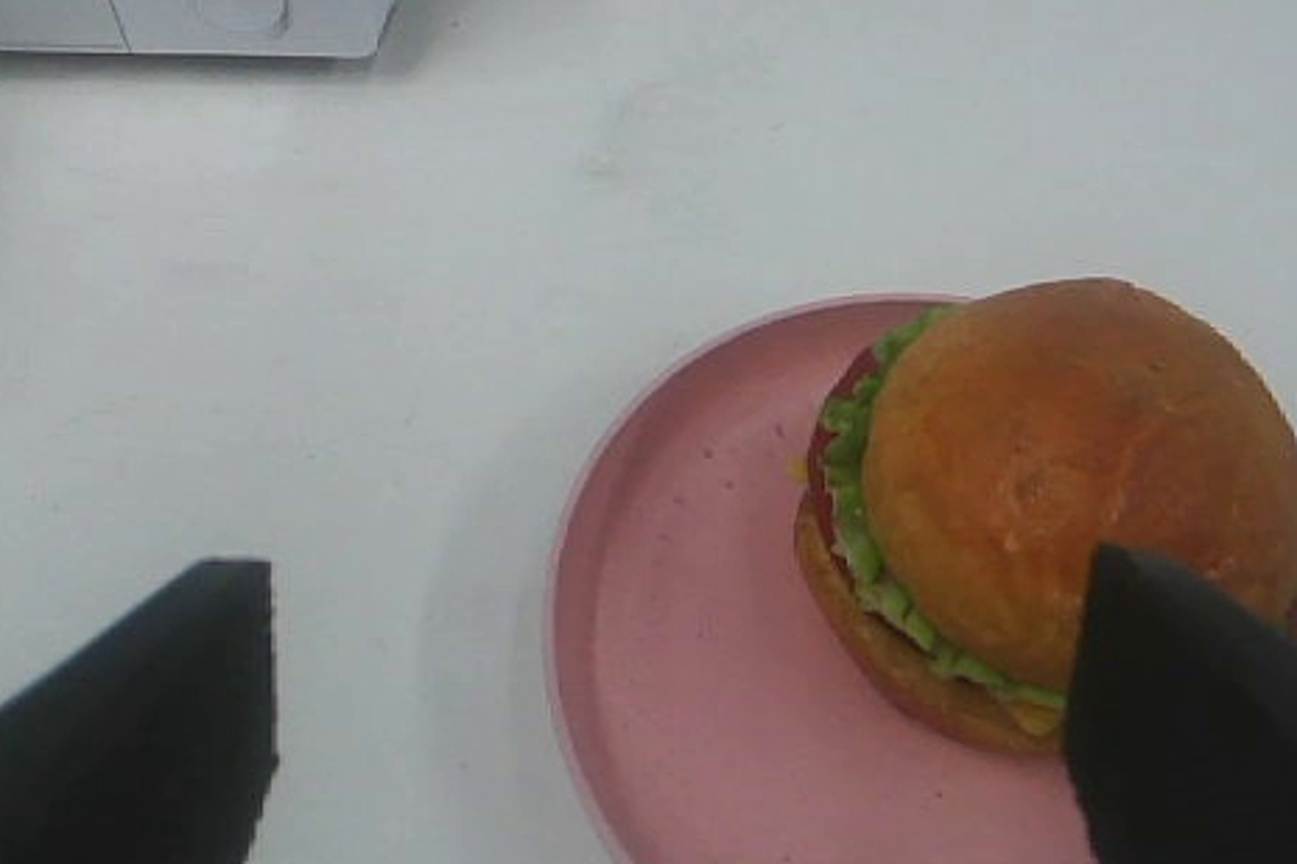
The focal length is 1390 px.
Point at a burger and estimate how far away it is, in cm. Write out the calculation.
Position in the image: (1024, 429)
Edge pixels: (829, 620), (1258, 378)
Size in pixels = √((1258 - 829)² + (620 - 378)²) = 493 px
Real size ≈ 11.9 cm
Distance from the camera = focal length · real size / size in pixels = 1390 · 11.9 / 493 = 33.6 cm
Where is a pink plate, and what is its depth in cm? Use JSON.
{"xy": [851, 862], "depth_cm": 34.5}
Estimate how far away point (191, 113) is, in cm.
52.5
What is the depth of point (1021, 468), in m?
0.303
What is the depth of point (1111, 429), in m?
0.300
